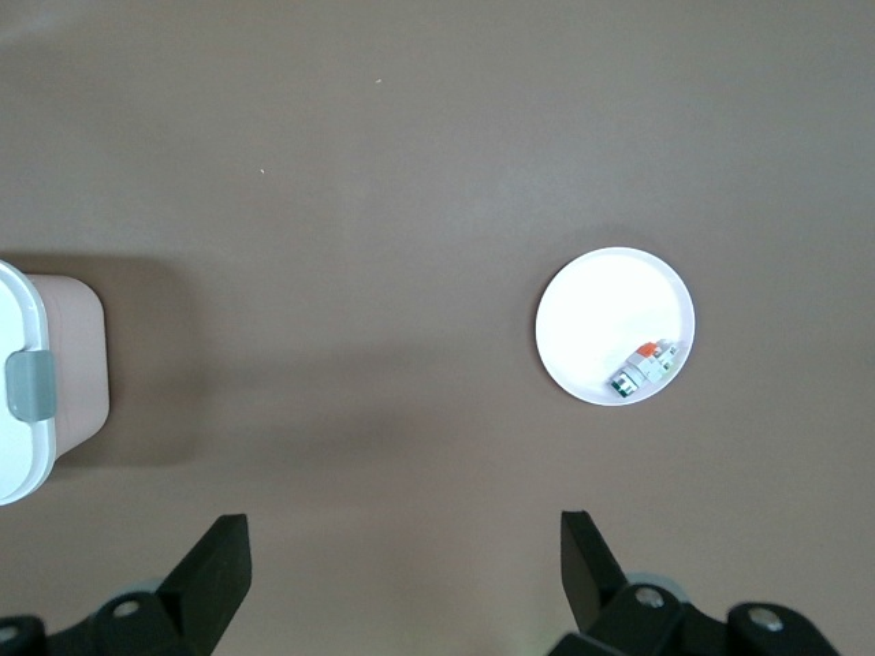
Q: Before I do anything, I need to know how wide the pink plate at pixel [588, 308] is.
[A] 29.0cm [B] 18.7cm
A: B
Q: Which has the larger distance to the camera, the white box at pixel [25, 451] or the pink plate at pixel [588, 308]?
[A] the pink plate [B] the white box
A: A
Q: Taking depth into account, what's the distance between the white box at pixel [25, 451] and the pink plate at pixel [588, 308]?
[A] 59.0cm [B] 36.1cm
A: A
